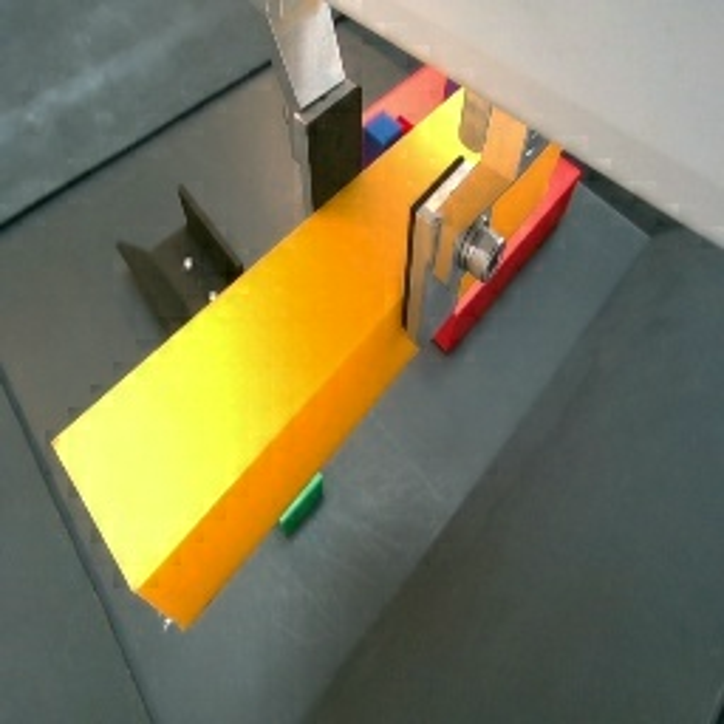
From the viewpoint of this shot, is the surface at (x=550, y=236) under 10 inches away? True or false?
false

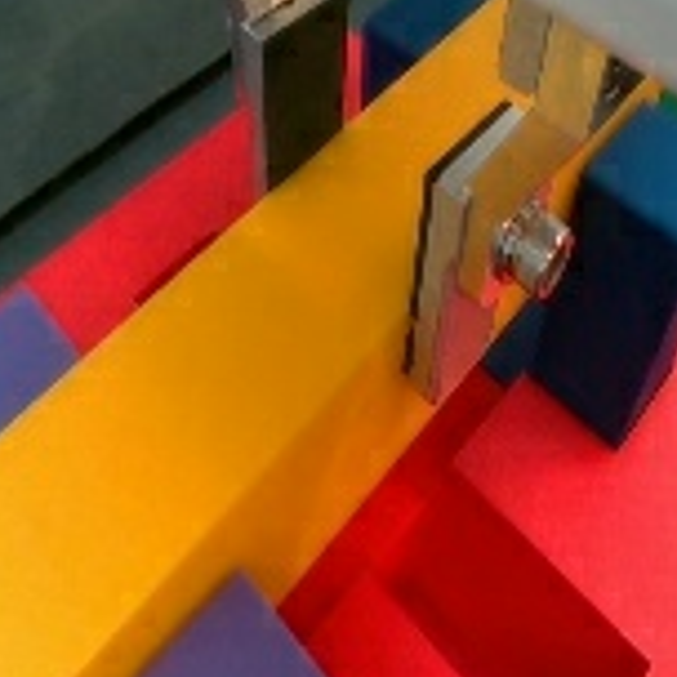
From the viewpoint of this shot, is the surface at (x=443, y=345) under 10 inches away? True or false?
true

